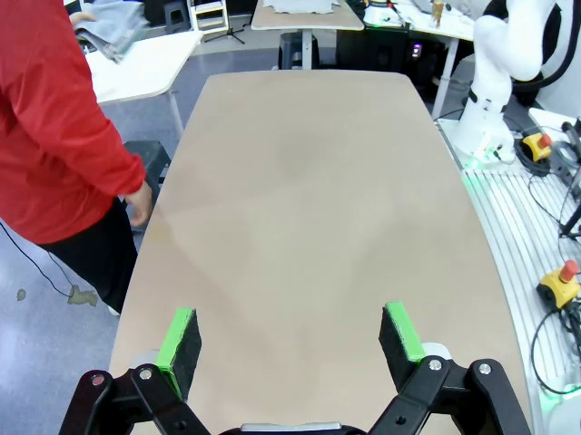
Give the depth of the spot at pixel 86,256 relative to the camera.
663 mm
Which one is more in the foreground, the spot at pixel 371,206 or the spot at pixel 498,327?
the spot at pixel 498,327
What's the depth to the spot at pixel 424,245?
509 mm
